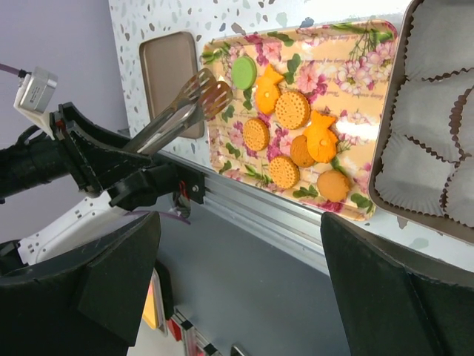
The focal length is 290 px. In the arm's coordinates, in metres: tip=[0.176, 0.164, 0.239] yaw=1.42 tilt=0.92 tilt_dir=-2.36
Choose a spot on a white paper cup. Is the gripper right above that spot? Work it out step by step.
White paper cup: at (410, 182)
Going straight down, the gripper lands at: (396, 146)
Gap right in the image ≈ 0.016 m
Gap up in the image ≈ -0.037 m
Image right, in the arm's axes = (cos(yaw), sin(yaw)) = (cos(1.42), sin(1.42)) = (0.150, 0.989)
Image up, in the arm's axes = (-sin(yaw), cos(yaw)) = (-0.989, 0.150)
Move = gap right · image right + gap up · image up = 0.016 · (0.150, 0.989) + (-0.037) · (-0.989, 0.150) = (0.039, 0.010) m
Target = tip + move = (0.176, 0.164) + (0.039, 0.010) = (0.215, 0.174) m
Distance to move = √(0.039² + 0.010²) = 0.040 m
Lined up (within 0.02 m)? 0.040 ≥ 0.02, so no
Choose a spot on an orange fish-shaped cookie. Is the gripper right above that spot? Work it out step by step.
Orange fish-shaped cookie: at (323, 140)
Going straight down, the gripper lands at: (396, 146)
Gap right in the image ≈ -0.083 m
Gap up in the image ≈ -0.010 m (measured parallel to the ground, though from here the point appears above the landing spot)
Image right, in the arm's axes = (cos(yaw), sin(yaw)) = (cos(1.42), sin(1.42)) = (0.150, 0.989)
Image up, in the arm's axes = (-sin(yaw), cos(yaw)) = (-0.989, 0.150)
Move = gap right · image right + gap up · image up = -0.083 · (0.150, 0.989) + (-0.010) · (-0.989, 0.150) = (-0.003, -0.084) m
Target = tip + move = (0.176, 0.164) + (-0.003, -0.084) = (0.173, 0.080) m
Distance to move = √((-0.003)² + (-0.084)²) = 0.084 m
Lined up (within 0.02 m)? 0.084 ≥ 0.02, so no
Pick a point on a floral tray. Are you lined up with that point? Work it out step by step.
Floral tray: at (338, 64)
Going straight down, the gripper lands at: (396, 146)
Gap right in the image ≈ -0.082 m
Gap up in the image ≈ 0.074 m
Image right, in the arm's axes = (cos(yaw), sin(yaw)) = (cos(1.42), sin(1.42)) = (0.150, 0.989)
Image up, in the arm's axes = (-sin(yaw), cos(yaw)) = (-0.989, 0.150)
Move = gap right · image right + gap up · image up = -0.082 · (0.150, 0.989) + 0.074 · (-0.989, 0.150) = (-0.085, -0.070) m
Target = tip + move = (0.176, 0.164) + (-0.085, -0.070) = (0.091, 0.094) m
Distance to move = √((-0.085)² + (-0.070)²) = 0.110 m
Lined up (within 0.02 m)? 0.110 ≥ 0.02, so no
